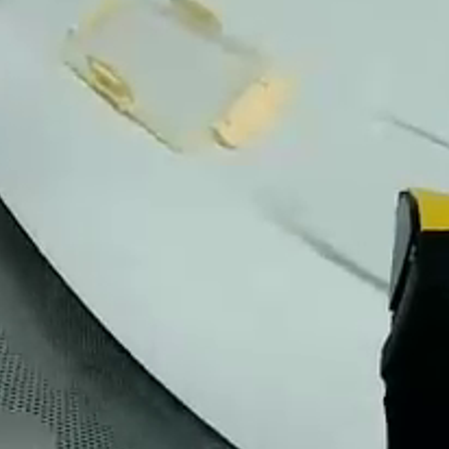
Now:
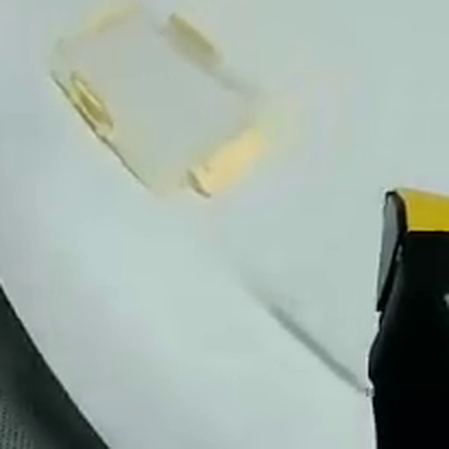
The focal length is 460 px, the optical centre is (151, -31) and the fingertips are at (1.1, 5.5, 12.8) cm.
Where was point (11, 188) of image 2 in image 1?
[46, 172]
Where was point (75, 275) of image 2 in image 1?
[116, 238]
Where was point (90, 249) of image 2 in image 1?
[128, 211]
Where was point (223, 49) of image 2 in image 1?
[223, 18]
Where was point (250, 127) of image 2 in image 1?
[261, 84]
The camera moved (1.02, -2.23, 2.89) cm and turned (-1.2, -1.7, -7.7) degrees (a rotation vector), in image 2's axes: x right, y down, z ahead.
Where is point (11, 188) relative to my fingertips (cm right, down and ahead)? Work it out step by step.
Match in image 1: (46, 172)
Lens distortion: too large to triangulate
Depth by eye ≈ 28.5 cm
Right of the camera ≈ -9.7 cm
Down from the camera ≈ 15.3 cm
Offset = (right, down, depth) - fingertips = (-9.7, 15.3, 28.5) - (1.1, 5.5, 12.8) = (-10.8, 9.8, 15.7) cm
Between the fingers? no
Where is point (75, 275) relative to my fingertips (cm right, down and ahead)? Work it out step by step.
Match in image 1: (116, 238)
Lens distortion: too large to triangulate
Depth by eye ≈ 22.9 cm
Right of the camera ≈ -4.6 cm
Down from the camera ≈ 18.4 cm
Offset = (right, down, depth) - fingertips = (-4.6, 18.4, 22.9) - (1.1, 5.5, 12.8) = (-5.7, 12.9, 10.1) cm
Between the fingers? no
